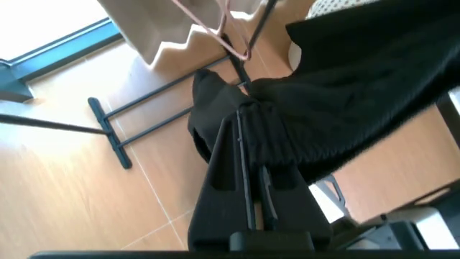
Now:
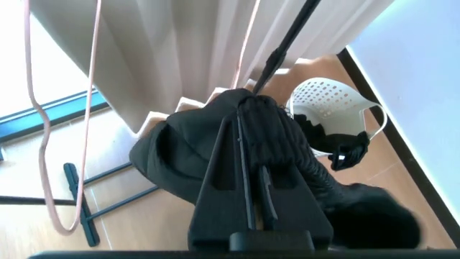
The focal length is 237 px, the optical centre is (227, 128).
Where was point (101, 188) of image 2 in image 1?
[125, 119]
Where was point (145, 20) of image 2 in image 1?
out of view
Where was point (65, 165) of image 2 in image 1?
[89, 99]
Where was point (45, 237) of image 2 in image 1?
[85, 162]
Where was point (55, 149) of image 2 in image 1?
[77, 85]
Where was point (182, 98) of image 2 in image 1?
[192, 25]
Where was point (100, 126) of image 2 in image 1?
[116, 60]
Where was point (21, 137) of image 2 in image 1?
[44, 74]
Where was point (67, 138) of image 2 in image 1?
[85, 73]
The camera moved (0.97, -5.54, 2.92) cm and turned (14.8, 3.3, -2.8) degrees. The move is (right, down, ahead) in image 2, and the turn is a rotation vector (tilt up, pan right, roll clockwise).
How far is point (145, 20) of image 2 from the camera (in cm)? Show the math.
In image 1: out of view, so can't triangulate
Depth ≈ 60.0 cm
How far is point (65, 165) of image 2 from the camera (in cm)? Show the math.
In image 1: (89, 99)
Lens distortion: small
Without the rotation = (89, 99) rotated by (-14.8, -3.3, 2.8) degrees = (70, 153)
Disparity in y = 153 - 165 = -12 px
Pixels from centre = 153 - 128 = 25 px
Depth = (focal length · move down - pixels from centre · move ahead) / disparity = (237 · (-5.54) - 25 · 2.92) / (-12) = (-1312.98 - 73) / (-12) = -1385.98 / (-12) = 115.5 cm
